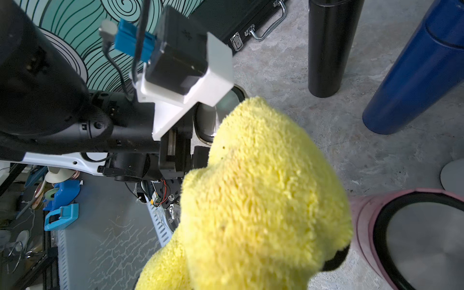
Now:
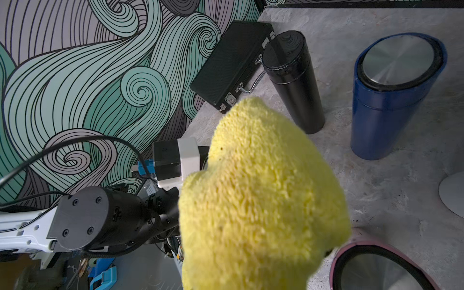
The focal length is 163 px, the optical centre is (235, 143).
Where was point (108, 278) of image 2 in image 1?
[68, 214]
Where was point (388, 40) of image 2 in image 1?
out of view
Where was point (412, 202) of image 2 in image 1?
[411, 180]
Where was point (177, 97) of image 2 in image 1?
hidden
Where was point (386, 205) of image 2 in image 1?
[384, 179]
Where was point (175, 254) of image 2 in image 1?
[149, 199]
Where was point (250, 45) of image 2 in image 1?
out of view
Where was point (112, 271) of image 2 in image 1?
[73, 208]
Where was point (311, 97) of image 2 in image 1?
[346, 42]
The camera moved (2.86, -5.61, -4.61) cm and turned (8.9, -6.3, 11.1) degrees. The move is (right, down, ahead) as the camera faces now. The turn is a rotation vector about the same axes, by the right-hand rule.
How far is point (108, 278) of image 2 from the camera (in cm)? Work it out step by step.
Match in image 1: (68, 214)
Lens distortion: small, but non-square pixels can throw off triangulation
Depth by eye ≈ 59.1 cm
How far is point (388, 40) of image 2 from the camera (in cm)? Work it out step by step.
Match in image 1: out of view, so can't triangulate
Depth by eye ≈ 15.9 cm
